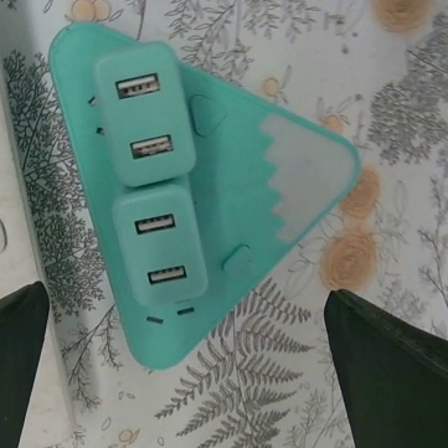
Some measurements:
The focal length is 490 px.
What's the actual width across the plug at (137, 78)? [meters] 0.025m
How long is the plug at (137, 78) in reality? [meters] 0.039m
